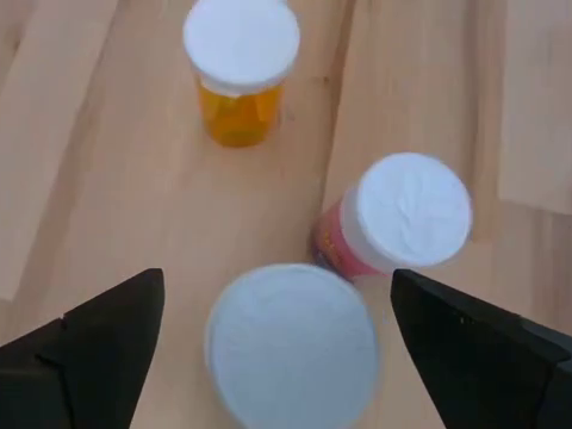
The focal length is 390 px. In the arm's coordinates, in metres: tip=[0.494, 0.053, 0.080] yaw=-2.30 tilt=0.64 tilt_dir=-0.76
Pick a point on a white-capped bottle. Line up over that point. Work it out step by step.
White-capped bottle: at (291, 343)
Where the gripper would land: (284, 283)
Error right in the image ≈ 0.000 m
Error up in the image ≈ -0.016 m
Image right, in the arm's axes = (cos(yaw), sin(yaw)) = (cos(-2.30), sin(-2.30)) = (-0.666, -0.746)
Image up, in the arm's axes = (-sin(yaw), cos(yaw)) = (0.746, -0.666)
Move = error right × image right + error up × image up = 0.000 × (-0.666, -0.746) + (-0.016) × (0.746, -0.666) = (-0.012, 0.011) m
Target = tip + move = (0.494, 0.053) + (-0.012, 0.011) = (0.482, 0.064) m
Distance to move = √((-0.012)² + 0.011²) = 0.016 m
Lined up already (within 0.02 m)? 0.016 < 0.02, so yes
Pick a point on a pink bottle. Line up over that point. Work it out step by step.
Pink bottle: at (391, 224)
Where the gripper would land: (284, 283)
Error right in the image ≈ 0.034 m
Error up in the image ≈ 0.019 m
Image right, in the arm's axes = (cos(yaw), sin(yaw)) = (cos(-2.30), sin(-2.30)) = (-0.666, -0.746)
Image up, in the arm's axes = (-sin(yaw), cos(yaw)) = (0.746, -0.666)
Move = error right × image right + error up × image up = 0.034 × (-0.666, -0.746) + 0.019 × (0.746, -0.666) = (-0.008, -0.038) m
Target = tip + move = (0.494, 0.053) + (-0.008, -0.038) = (0.486, 0.015) m
Distance to move = √((-0.008)² + (-0.038)²) = 0.039 m
Lined up already (within 0.02 m)? 0.039 ≥ 0.02, so no
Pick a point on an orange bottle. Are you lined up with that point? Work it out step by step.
Orange bottle: at (240, 72)
Where the gripper would land: (284, 283)
Error right in the image ≈ -0.014 m
Error up in the image ≈ 0.080 m
Image right, in the arm's axes = (cos(yaw), sin(yaw)) = (cos(-2.30), sin(-2.30)) = (-0.666, -0.746)
Image up, in the arm's axes = (-sin(yaw), cos(yaw)) = (0.746, -0.666)
Move = error right × image right + error up × image up = -0.014 × (-0.666, -0.746) + 0.080 × (0.746, -0.666) = (0.069, -0.043) m
Target = tip + move = (0.494, 0.053) + (0.069, -0.043) = (0.563, 0.010) m
Distance to move = √(0.069² + (-0.043)²) = 0.081 m
Lined up (within 0.02 m)? 0.081 ≥ 0.02, so no
